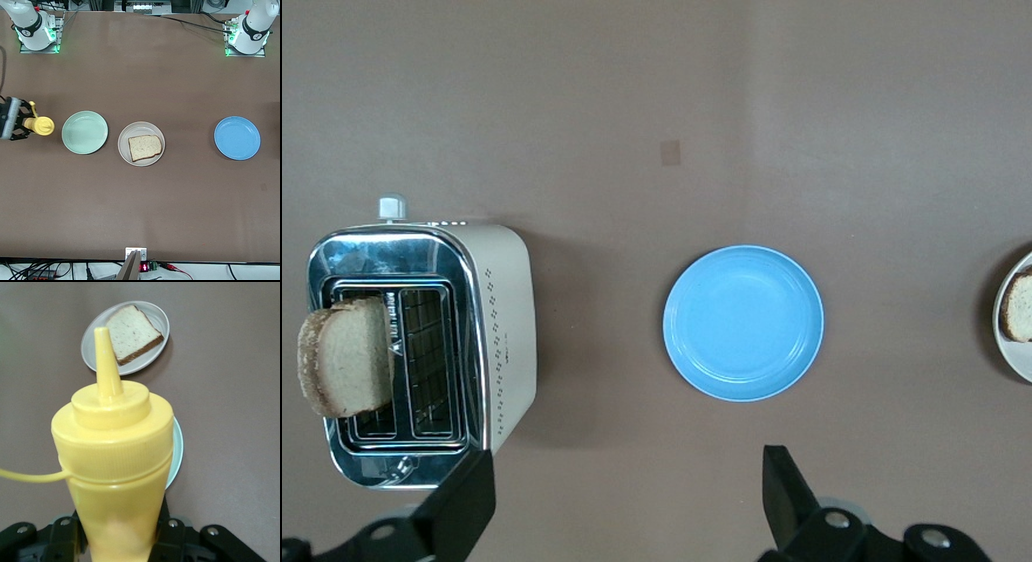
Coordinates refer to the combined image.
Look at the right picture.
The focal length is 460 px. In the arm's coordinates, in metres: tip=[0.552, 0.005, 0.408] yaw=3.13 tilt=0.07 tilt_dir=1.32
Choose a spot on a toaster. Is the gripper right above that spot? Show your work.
Toaster: pixel (498, 341)
Spot straight below the gripper: (658, 283)
Gap right in the image: about -0.154 m
Gap up in the image: about -0.033 m
Image right, in the arm's axes = (cos(yaw), sin(yaw)) = (cos(3.13), sin(3.13)) = (-1.000, 0.012)
Image up, in the arm's axes = (-sin(yaw), cos(yaw)) = (-0.012, -1.000)
Move = gap right * image right + gap up * image up = -0.154 * (-1.000, 0.012) + (-0.033) * (-0.012, -1.000) = (0.154, 0.031) m
Goal = tip + move = (0.552, 0.005) + (0.154, 0.031) = (0.706, 0.036) m
Distance to move = sqrt(0.154^2 + 0.031^2) = 0.157 m
Lined up (within 0.02 m)? 0.157 >= 0.02, so no
